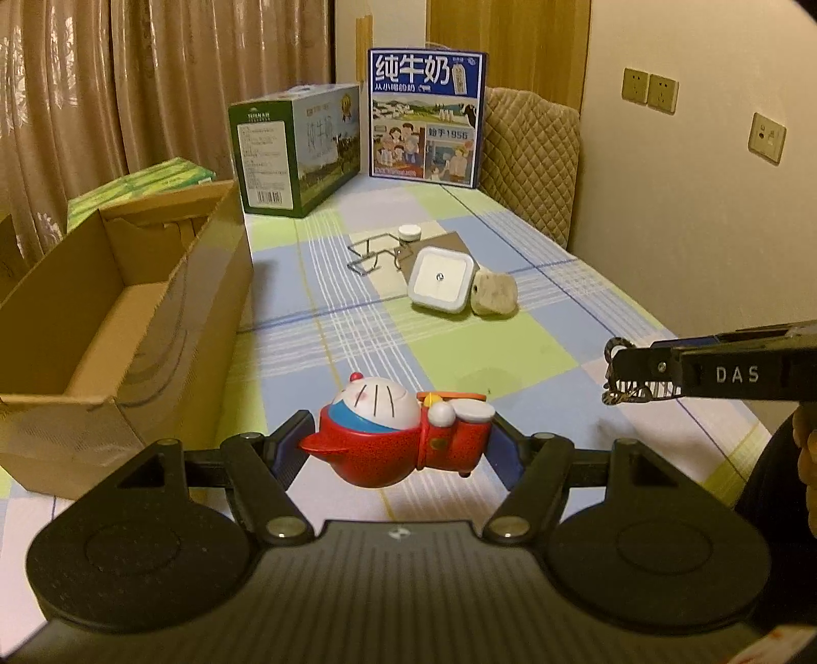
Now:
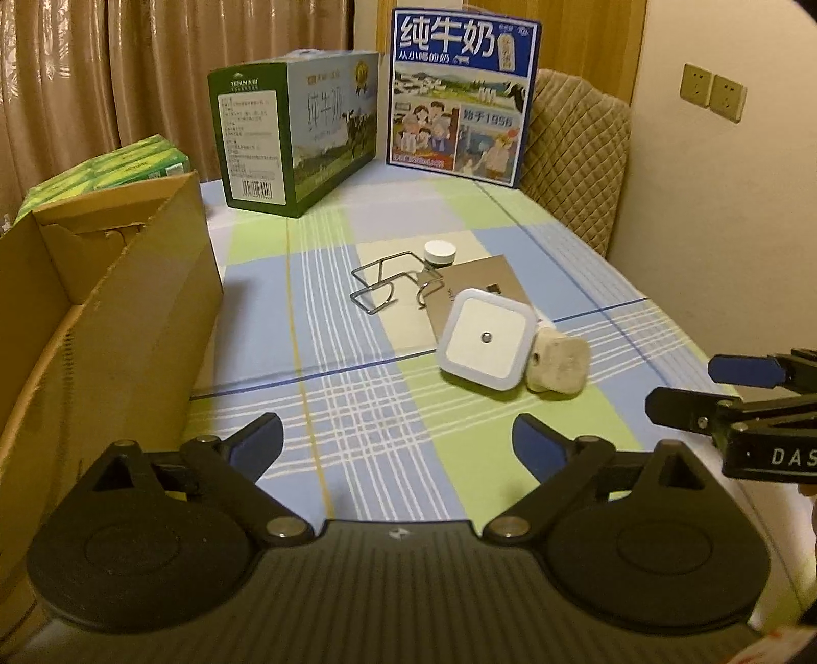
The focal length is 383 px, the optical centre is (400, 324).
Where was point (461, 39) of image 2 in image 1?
[423, 71]
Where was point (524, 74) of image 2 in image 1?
[474, 96]
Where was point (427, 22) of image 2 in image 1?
[396, 59]
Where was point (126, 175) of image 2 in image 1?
[165, 187]
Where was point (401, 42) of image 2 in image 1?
[376, 77]
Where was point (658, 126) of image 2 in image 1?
[605, 126]
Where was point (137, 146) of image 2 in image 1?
[165, 166]
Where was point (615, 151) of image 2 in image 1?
[566, 152]
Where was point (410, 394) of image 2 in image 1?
[391, 319]
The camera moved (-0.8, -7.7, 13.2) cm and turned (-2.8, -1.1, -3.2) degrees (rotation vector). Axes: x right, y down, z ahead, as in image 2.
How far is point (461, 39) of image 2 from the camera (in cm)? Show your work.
Same point in image 1: (423, 71)
Lens distortion: too large to triangulate
Depth by eye: about 43.9 cm
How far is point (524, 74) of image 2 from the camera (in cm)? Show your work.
Same point in image 1: (474, 96)
Lens distortion: too large to triangulate
Depth by eye: about 44.6 cm
